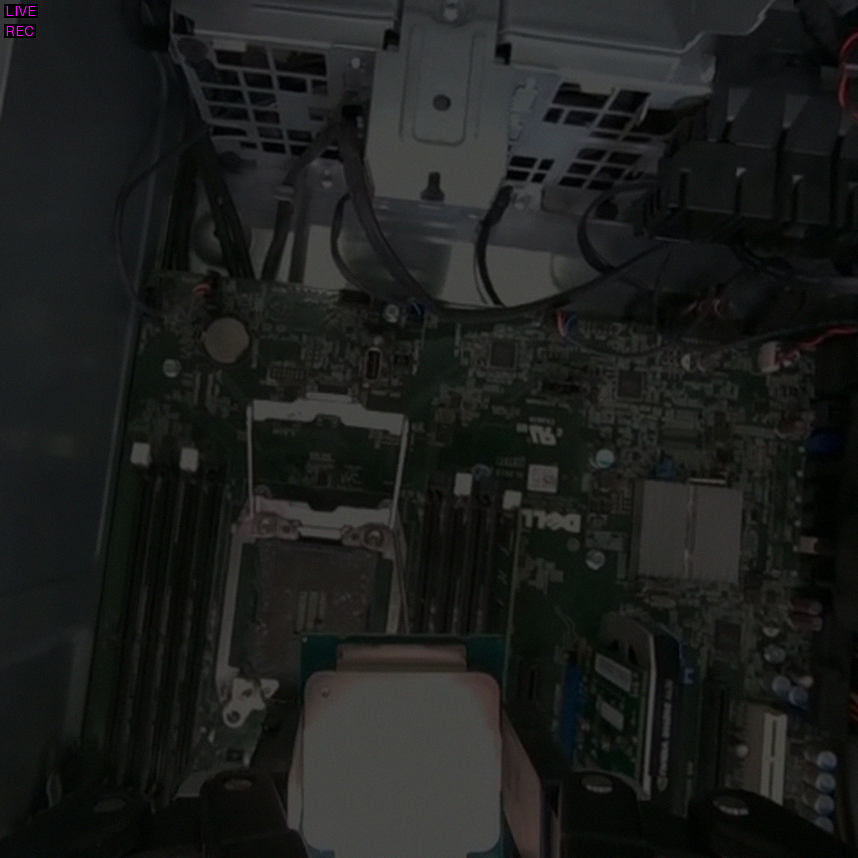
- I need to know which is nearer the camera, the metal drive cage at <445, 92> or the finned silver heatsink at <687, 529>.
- The metal drive cage.
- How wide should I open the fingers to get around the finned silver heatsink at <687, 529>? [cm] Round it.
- About 5 centimetres.
